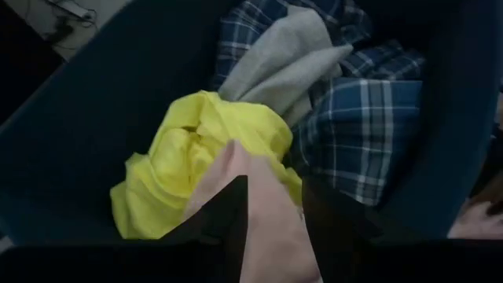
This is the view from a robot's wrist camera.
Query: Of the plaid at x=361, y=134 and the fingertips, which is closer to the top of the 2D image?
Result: The plaid at x=361, y=134 is nearer the top of the 2D image than the fingertips.
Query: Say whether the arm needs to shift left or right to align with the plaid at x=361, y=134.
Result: The plaid at x=361, y=134? right.
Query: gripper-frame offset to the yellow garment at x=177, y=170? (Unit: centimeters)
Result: It's 8 cm left, 5 cm down and 13 cm forward in the gripper's frame.
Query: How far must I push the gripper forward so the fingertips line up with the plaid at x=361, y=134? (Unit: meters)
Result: Roughly 0.11 m.
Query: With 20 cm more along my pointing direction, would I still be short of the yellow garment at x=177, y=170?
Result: No
